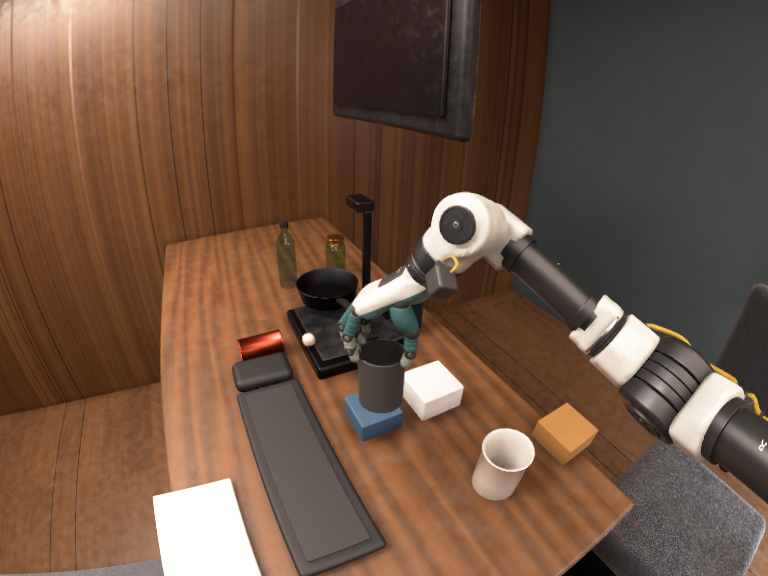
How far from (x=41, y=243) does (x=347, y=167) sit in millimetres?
1509

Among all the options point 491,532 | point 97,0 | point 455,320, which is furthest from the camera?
point 455,320

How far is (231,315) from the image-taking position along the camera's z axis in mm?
1064

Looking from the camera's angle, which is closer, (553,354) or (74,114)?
(74,114)

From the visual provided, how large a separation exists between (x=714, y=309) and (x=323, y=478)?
1.989 metres

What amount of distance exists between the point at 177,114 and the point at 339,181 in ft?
2.718

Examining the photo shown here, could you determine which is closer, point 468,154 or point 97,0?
point 97,0

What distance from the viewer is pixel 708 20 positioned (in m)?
1.005

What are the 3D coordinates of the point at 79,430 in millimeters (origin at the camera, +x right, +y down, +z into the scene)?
(-1549, 725, 1391)

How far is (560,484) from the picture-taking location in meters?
0.604

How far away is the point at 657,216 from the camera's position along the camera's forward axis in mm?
1644

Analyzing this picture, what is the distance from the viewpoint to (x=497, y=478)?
1.819ft

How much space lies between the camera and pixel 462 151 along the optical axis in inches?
80.00

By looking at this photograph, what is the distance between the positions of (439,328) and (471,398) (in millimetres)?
275

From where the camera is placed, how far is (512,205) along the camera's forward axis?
242.1cm

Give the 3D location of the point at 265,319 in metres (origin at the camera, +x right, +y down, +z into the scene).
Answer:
(-0.342, 0.091, 1.056)

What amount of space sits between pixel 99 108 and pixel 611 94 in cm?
252.8

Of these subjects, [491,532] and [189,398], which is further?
[189,398]

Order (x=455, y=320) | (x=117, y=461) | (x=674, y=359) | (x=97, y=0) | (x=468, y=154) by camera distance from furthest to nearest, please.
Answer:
1. (x=455, y=320)
2. (x=468, y=154)
3. (x=117, y=461)
4. (x=97, y=0)
5. (x=674, y=359)

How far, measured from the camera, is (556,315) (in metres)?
2.472

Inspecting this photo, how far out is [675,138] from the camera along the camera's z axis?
1425 mm

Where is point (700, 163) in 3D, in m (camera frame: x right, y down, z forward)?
(1.563, -0.615, 1.338)

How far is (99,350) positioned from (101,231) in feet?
2.092
